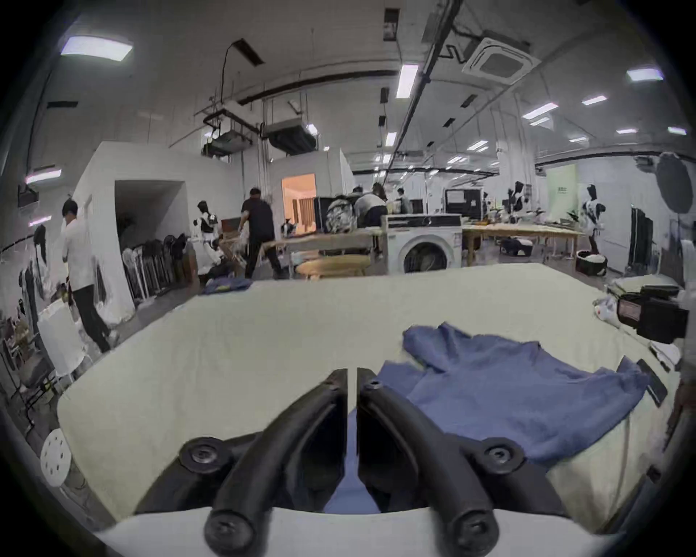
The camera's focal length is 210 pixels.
Could you tell me how far apart pixel [302, 106] and pixel [483, 409] really are? A rough figure will do.
=> 837 centimetres
Which is nearer in depth, pixel [302, 106] or pixel [365, 165]?
=> pixel [302, 106]
Given 200 centimetres, is pixel [487, 229] nearer the camera than that?
=> yes
For pixel [495, 330] and pixel [483, 409], how much farther from the camera is the first? A rough figure will do.
=> 20 centimetres
For this image, determine the depth of pixel [220, 300]. A rough figure will do.
=> 79 centimetres
